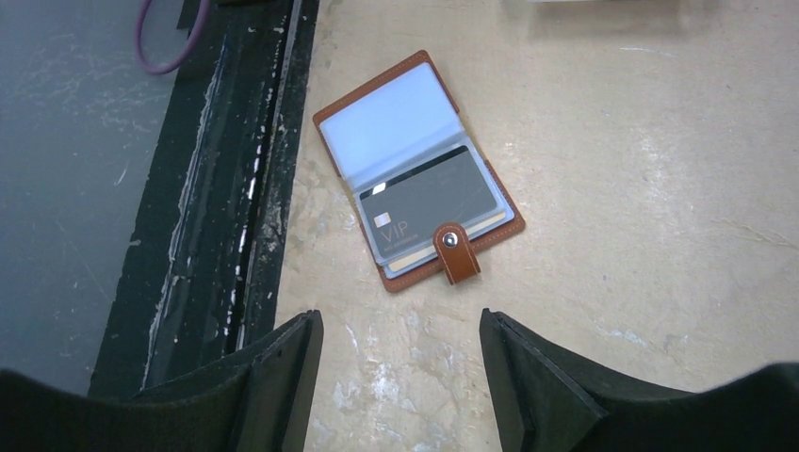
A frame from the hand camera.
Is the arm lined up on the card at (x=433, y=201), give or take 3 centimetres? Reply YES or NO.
NO.
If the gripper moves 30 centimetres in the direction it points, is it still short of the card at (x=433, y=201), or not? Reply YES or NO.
NO.
